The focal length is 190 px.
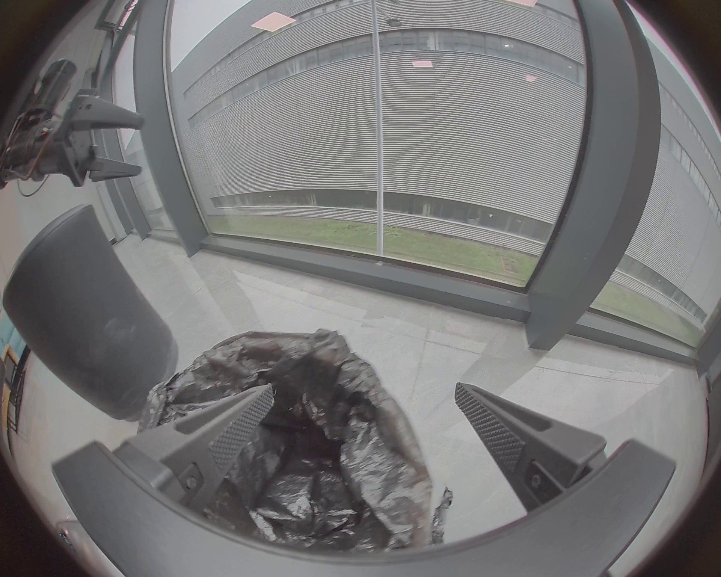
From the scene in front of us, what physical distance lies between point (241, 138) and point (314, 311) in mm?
619

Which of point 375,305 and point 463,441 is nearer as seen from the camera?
point 463,441

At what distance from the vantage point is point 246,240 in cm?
77.1

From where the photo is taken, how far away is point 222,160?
0.565 meters

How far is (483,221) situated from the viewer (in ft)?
1.284

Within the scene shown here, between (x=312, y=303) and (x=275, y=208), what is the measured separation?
1.234 ft

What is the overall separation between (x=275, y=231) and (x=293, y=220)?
4.69 inches

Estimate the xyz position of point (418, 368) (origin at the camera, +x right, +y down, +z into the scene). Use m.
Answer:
(0.118, 0.156, 0.368)

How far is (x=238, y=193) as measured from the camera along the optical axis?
2.102ft

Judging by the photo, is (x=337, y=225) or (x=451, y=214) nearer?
(x=451, y=214)

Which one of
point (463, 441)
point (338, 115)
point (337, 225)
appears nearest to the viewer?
point (463, 441)

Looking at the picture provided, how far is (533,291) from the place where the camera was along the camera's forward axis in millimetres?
390

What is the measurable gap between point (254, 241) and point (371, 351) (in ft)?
2.221

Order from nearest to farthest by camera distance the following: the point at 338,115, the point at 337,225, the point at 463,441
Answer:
1. the point at 463,441
2. the point at 338,115
3. the point at 337,225

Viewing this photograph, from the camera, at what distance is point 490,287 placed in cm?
45.8

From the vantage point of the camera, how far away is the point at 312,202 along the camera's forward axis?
1.802 feet

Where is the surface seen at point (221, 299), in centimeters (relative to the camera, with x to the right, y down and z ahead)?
(-45.5, 3.2, 56.0)

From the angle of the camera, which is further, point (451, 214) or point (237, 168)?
point (237, 168)

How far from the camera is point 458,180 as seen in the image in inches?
14.29

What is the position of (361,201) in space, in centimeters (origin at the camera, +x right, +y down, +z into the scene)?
(0.4, -23.4, 49.0)

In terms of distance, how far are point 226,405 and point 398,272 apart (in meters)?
0.503

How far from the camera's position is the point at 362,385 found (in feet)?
0.423

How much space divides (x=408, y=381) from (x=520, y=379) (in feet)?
0.801
